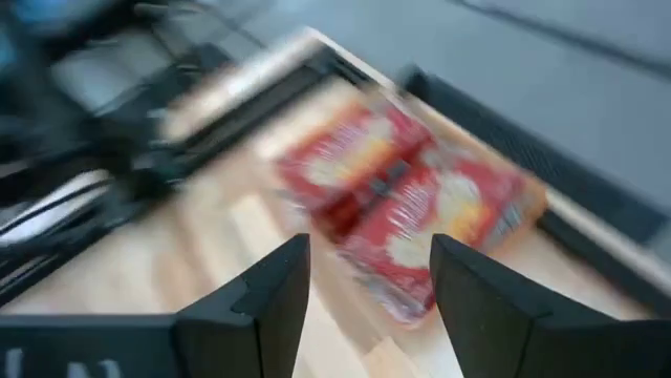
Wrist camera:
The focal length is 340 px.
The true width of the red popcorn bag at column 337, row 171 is 17.1 centimeters.
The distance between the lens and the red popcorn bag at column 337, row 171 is 39.4 centimeters.
